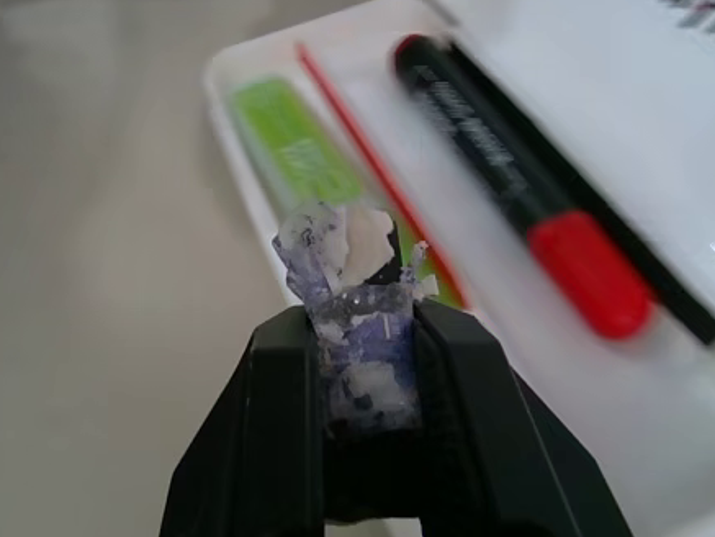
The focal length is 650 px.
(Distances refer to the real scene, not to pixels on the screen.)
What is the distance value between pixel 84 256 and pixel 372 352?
15.0cm

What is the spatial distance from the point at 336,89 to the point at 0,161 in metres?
0.129

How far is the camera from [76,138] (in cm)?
23.7

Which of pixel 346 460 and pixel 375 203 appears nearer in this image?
pixel 346 460

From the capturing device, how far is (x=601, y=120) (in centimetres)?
19.0

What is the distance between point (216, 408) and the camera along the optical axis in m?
0.071

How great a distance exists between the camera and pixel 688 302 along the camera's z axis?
16.5 cm

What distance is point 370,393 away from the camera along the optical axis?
0.080 metres

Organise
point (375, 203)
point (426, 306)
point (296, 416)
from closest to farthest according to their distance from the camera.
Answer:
point (296, 416)
point (426, 306)
point (375, 203)

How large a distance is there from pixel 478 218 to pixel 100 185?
0.425 feet

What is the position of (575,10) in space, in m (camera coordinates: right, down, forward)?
(0.064, -0.076, 0.194)

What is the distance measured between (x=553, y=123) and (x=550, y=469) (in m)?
0.154

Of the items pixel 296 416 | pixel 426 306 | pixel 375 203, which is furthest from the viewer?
pixel 375 203

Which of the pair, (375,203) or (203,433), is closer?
(203,433)

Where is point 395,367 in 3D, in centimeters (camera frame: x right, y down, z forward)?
(0.5, 1.3, 8.2)

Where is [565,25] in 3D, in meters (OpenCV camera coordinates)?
(0.062, -0.073, 0.197)

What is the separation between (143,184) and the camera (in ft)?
0.722

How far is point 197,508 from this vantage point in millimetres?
61

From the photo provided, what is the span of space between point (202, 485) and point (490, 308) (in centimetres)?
12.9

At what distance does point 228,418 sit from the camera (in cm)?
6.9

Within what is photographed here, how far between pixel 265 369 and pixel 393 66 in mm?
176

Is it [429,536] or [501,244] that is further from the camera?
[501,244]

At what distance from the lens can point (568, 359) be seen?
17.1 cm
